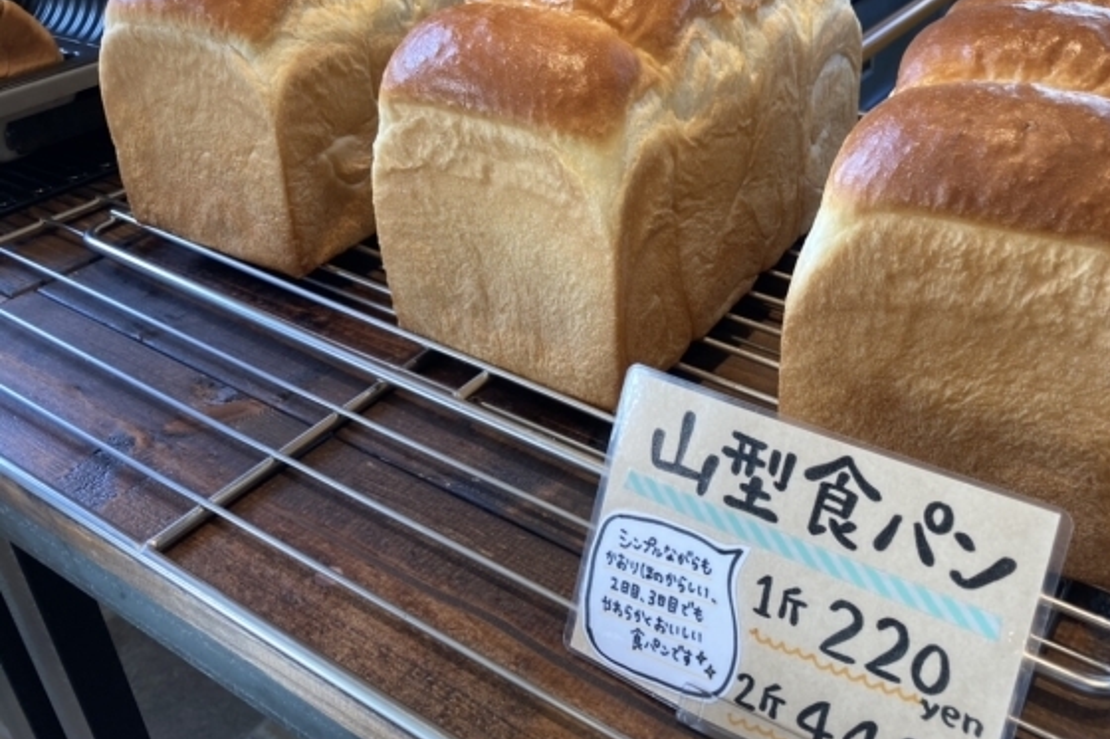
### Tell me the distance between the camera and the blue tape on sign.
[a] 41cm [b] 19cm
[a]

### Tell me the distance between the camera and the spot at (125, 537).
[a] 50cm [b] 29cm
[a]

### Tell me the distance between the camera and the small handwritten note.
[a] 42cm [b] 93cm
[a]

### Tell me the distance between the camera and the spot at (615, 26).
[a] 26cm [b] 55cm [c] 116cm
[b]

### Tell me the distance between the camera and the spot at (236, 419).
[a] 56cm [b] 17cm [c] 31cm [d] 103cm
[a]

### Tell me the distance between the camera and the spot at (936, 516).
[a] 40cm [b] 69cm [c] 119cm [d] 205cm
[a]

